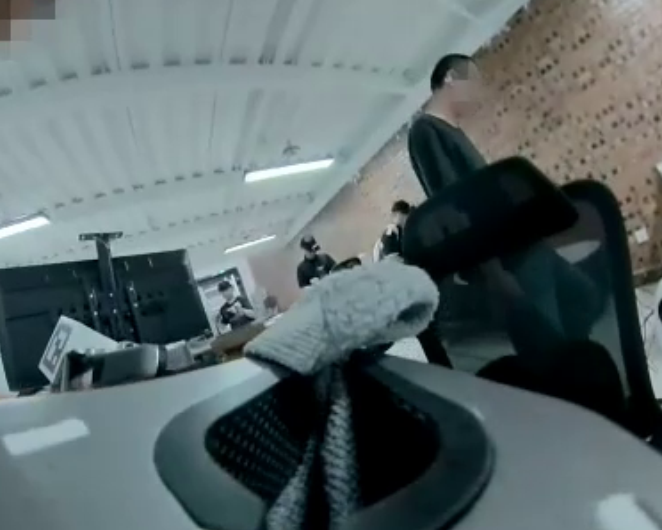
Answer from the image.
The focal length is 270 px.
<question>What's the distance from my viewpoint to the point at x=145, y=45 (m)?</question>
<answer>about 1.21 metres</answer>
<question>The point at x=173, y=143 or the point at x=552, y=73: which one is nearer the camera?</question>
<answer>the point at x=552, y=73</answer>
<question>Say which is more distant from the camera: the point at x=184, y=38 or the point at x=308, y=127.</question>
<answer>the point at x=308, y=127</answer>
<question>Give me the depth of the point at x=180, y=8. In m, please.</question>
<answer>about 1.06 metres</answer>
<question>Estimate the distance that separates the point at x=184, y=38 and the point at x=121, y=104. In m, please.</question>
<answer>about 0.77 metres</answer>
